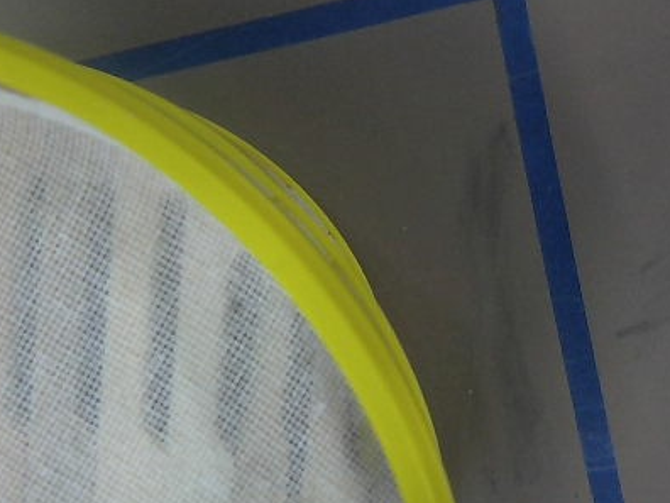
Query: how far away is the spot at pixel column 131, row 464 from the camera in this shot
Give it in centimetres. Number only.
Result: 18.5
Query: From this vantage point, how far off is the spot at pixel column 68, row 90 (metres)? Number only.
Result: 0.126
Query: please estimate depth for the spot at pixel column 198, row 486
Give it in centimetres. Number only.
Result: 18.2
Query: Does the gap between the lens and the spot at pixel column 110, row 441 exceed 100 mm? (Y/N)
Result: Y
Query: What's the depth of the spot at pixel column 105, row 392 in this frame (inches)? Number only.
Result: 7.3
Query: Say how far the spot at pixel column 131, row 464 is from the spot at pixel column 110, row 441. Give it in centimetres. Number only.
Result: 0.7
